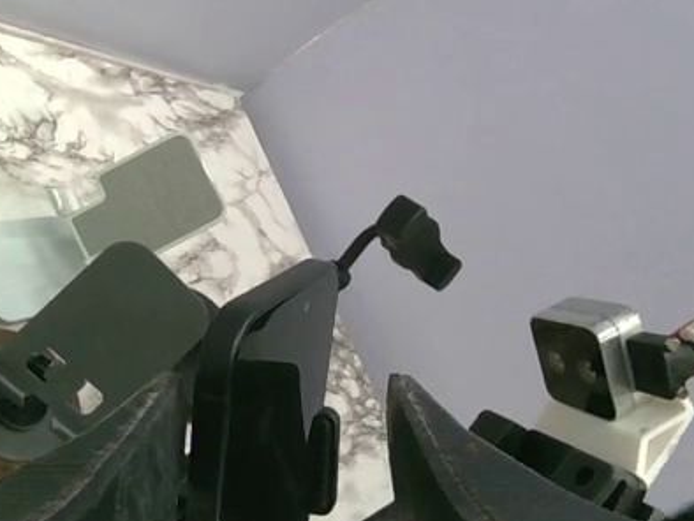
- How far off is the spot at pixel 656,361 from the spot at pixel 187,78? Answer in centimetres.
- approx 61.1 cm
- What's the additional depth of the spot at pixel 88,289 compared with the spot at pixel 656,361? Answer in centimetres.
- It's 8.0 cm farther away.
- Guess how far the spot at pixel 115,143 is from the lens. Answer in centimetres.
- 58.4 cm from the camera.
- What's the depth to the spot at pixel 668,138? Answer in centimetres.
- 66.9 cm.
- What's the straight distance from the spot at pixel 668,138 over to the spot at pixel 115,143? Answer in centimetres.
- Estimated: 50.7 cm.
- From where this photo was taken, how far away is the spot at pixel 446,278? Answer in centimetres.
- That's 46.5 cm.
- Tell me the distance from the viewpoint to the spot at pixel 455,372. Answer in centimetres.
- 76.4 cm, roughly.
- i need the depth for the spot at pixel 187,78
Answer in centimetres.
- Looks like 74.5 cm.
